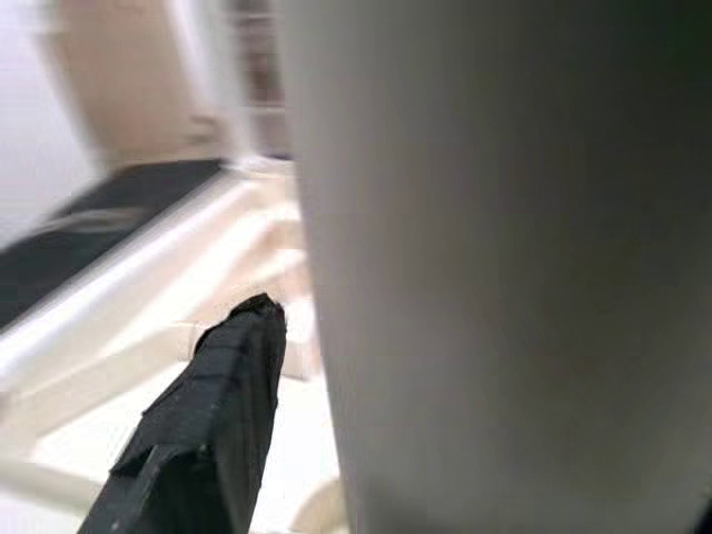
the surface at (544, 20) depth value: 1.5 inches
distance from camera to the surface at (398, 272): 2.1 inches
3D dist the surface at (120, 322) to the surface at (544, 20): 15.4 inches
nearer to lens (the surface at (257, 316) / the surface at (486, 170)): the surface at (486, 170)
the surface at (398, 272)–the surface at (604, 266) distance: 0.9 inches
